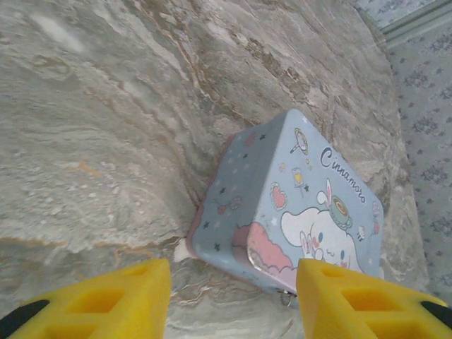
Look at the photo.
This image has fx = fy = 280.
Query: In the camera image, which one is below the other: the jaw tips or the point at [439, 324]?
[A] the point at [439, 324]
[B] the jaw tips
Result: A
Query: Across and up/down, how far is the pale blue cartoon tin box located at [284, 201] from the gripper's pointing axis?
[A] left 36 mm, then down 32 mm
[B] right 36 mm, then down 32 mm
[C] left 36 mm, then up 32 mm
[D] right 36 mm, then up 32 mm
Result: B
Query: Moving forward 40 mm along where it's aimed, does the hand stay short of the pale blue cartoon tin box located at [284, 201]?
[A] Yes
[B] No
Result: A
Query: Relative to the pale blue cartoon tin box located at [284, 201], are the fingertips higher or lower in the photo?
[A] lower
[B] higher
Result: A
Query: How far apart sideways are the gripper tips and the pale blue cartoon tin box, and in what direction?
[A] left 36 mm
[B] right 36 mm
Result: B
